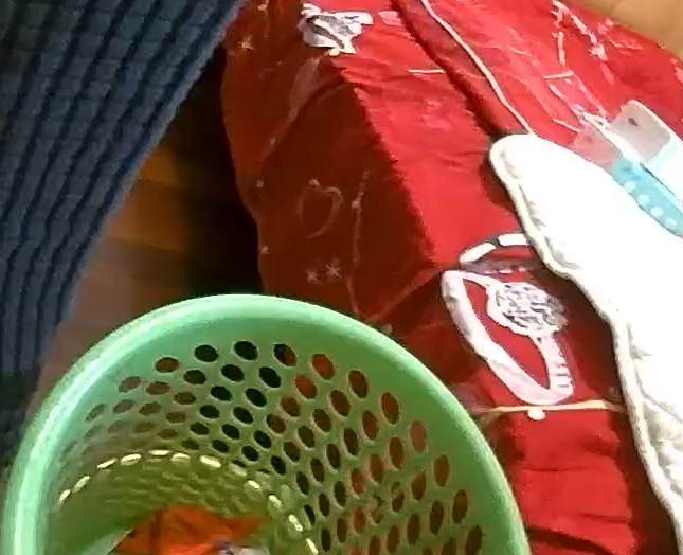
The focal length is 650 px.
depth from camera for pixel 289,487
Maybe 43.5 centimeters.

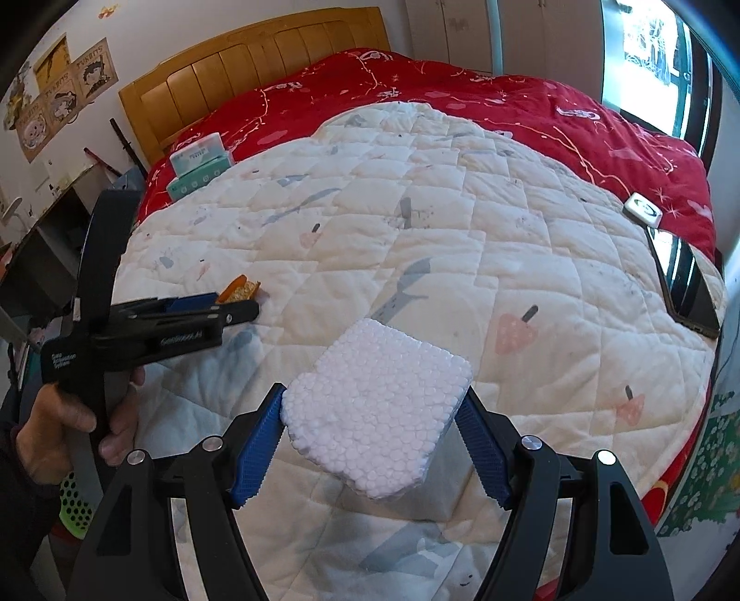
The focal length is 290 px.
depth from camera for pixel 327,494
Maybe 13.0 centimeters.

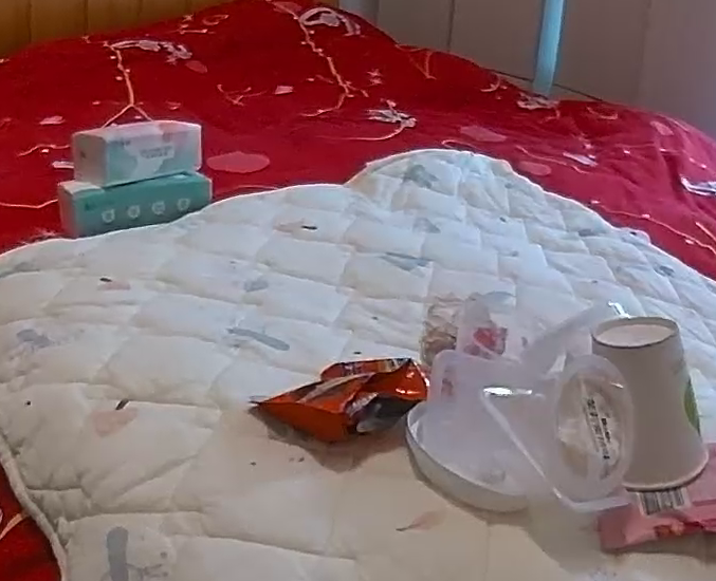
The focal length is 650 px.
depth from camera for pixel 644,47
Maybe 188.5 centimeters.

